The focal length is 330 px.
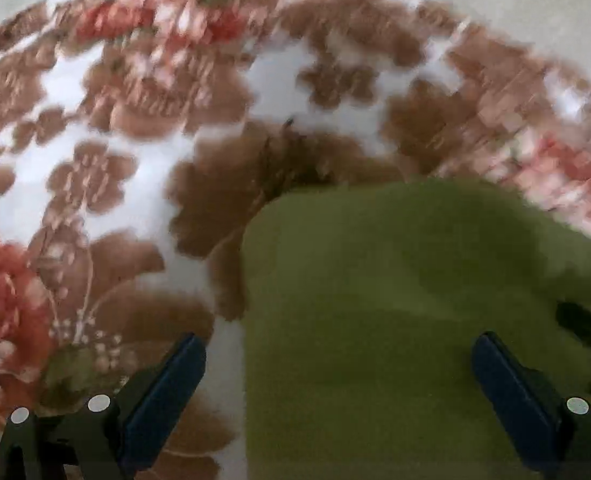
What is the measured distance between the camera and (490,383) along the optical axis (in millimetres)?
91

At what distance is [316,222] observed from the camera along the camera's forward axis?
0.160 m

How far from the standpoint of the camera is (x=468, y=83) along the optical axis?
352mm

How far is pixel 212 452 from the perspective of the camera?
0.485ft

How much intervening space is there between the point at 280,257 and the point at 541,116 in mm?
449

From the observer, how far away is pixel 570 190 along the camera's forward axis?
32.1 centimetres

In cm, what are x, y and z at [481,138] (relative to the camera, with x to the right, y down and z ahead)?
(21.2, -12.0, 32.8)

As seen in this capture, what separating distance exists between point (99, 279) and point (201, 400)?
0.335 feet

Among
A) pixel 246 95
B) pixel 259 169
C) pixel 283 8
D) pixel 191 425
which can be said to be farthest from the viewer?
pixel 283 8

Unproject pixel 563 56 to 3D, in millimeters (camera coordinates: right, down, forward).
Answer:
(490, -356, 396)

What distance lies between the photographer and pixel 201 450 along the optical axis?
5.82 inches

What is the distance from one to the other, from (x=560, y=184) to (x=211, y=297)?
426mm

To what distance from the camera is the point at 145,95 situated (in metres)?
0.290

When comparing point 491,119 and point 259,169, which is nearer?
point 259,169

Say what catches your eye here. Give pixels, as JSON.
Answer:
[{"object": "olive-green folded garment", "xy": [386, 347]}]

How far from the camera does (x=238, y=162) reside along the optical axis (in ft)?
0.870

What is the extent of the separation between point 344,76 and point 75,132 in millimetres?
284

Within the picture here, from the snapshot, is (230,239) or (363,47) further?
(363,47)
